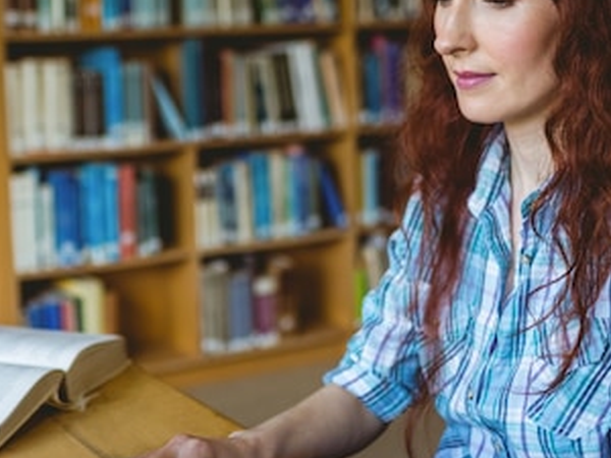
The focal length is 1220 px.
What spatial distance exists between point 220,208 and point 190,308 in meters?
0.34

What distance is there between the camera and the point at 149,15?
149 inches

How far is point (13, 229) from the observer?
11.9 ft

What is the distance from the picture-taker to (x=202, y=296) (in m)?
3.96

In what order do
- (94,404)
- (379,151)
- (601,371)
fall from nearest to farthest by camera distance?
(601,371)
(94,404)
(379,151)

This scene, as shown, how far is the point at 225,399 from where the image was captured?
3772 millimetres

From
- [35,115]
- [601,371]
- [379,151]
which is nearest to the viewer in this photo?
[601,371]

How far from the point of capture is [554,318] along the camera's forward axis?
3.99 ft

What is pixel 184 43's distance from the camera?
3.85 metres

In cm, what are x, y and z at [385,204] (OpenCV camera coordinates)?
(29, -9, 434)

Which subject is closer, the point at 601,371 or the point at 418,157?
the point at 601,371

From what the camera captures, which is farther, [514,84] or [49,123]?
[49,123]

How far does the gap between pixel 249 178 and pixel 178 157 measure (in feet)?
0.80

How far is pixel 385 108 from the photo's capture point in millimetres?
4248

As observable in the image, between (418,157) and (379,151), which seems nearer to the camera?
(418,157)

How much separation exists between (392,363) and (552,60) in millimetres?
392

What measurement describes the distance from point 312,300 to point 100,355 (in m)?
2.89

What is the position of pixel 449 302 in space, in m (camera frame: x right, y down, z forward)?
(0.16, 0.08, 1.37)

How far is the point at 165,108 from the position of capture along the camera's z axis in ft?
12.6

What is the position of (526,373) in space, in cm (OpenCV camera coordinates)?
(22, 15, 123)

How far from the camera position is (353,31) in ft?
13.6

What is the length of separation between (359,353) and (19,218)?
7.88 ft

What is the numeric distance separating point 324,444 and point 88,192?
2.53 metres
